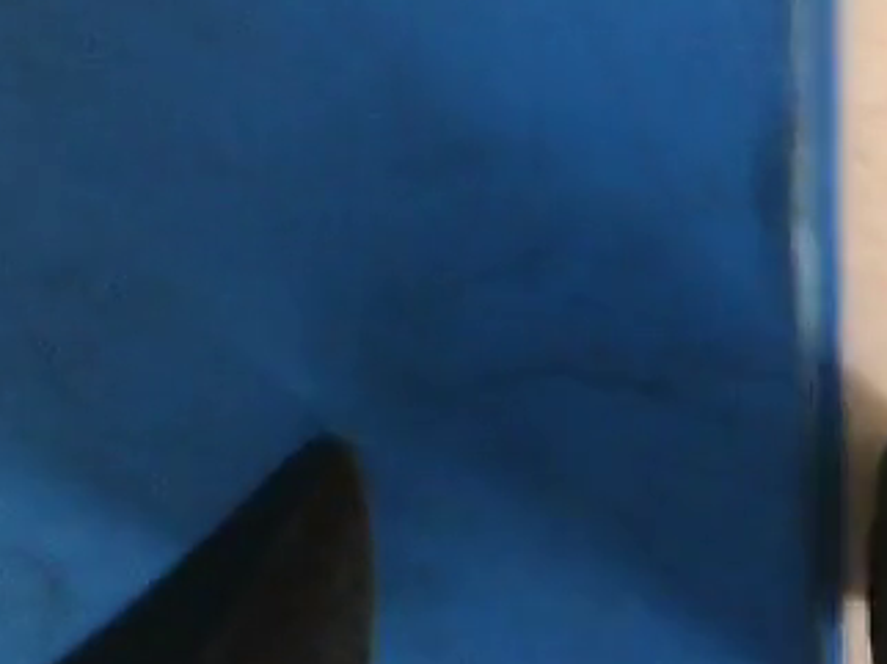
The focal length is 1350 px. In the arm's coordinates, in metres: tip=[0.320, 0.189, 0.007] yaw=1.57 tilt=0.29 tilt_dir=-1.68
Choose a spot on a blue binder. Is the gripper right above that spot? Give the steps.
Blue binder: at (439, 343)
Spot straight below the gripper: (625, 529)
Offset right in the picture ≈ -0.017 m
Offset up in the picture ≈ 0.017 m
Picture right, in the arm's axes = (cos(yaw), sin(yaw)) = (cos(1.57), sin(1.57)) = (0.001, 1.000)
Picture up, in the arm's axes = (-sin(yaw), cos(yaw)) = (-1.000, 0.001)
Move = offset right · picture right + offset up · picture up = -0.017 · (0.001, 1.000) + 0.017 · (-1.000, 0.001) = (-0.017, -0.017) m
Target = tip + move = (0.320, 0.189) + (-0.017, -0.017) = (0.303, 0.172) m
Length of the move = √((-0.017)² + (-0.017)²) = 0.024 m
Lined up (within 0.02 m)? 0.024 ≥ 0.02, so no
